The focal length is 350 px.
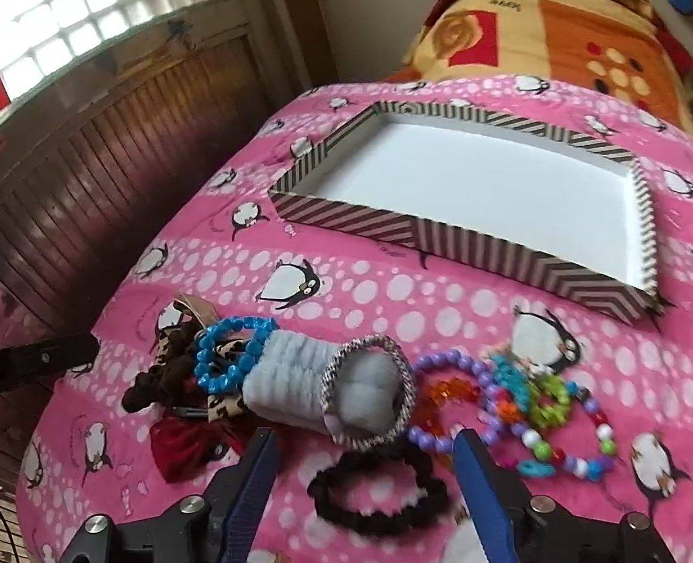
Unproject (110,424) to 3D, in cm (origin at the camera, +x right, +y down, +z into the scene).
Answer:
(-19.8, 10.6, 22.0)

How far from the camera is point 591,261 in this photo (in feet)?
0.736

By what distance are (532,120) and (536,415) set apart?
12.97 inches

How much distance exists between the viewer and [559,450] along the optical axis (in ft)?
0.439

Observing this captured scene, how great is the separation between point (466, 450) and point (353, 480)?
0.092m

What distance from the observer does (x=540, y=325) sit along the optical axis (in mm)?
200

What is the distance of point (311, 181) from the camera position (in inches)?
14.12

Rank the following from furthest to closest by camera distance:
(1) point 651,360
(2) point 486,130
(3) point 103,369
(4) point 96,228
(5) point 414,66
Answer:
(5) point 414,66 > (4) point 96,228 > (2) point 486,130 > (3) point 103,369 > (1) point 651,360

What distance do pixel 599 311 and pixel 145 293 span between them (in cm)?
40.2

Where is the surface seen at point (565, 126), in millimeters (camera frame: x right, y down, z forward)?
(266, -211, 344)

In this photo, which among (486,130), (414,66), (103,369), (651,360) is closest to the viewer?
(651,360)

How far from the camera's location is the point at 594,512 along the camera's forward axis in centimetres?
11.6

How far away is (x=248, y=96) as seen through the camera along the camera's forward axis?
2.088 ft

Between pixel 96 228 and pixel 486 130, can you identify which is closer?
pixel 486 130

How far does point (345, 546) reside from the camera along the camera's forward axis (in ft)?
0.454

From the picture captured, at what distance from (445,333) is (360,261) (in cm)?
9.2

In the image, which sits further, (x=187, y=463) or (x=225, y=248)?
(x=225, y=248)

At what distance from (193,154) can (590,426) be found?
0.662m

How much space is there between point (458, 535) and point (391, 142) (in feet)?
1.299

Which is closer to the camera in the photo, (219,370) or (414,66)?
(219,370)

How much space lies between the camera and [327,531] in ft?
0.478

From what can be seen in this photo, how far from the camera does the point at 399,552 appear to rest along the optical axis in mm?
131

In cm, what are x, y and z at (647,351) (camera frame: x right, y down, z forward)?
(20.4, 3.6, 16.7)
